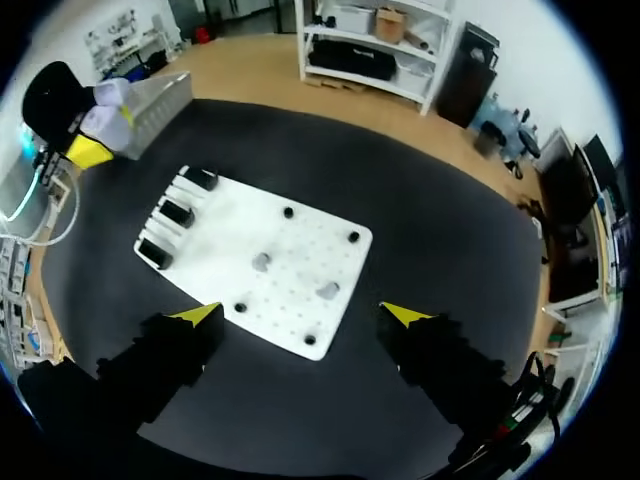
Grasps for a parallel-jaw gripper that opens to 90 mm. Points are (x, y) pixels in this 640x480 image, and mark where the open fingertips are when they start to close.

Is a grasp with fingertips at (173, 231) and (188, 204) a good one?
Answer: Yes

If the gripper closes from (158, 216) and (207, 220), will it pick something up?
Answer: Yes

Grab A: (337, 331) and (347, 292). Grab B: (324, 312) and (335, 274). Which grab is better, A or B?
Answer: B

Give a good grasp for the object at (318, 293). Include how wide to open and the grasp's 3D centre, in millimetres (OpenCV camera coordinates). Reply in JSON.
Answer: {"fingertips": [[318, 279], [335, 309]], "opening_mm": 36, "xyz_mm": [19, 62, 210]}

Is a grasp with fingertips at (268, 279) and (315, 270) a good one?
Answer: No

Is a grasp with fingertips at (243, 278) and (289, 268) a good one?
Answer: Yes

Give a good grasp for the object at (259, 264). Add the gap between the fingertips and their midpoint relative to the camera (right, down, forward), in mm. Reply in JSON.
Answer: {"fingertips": [[249, 266], [280, 265]], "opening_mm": 35, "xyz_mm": [-46, 36, 222]}

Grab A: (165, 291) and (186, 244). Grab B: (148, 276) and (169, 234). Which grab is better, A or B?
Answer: B

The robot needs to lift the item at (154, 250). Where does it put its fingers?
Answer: [[153, 270], [167, 242]]

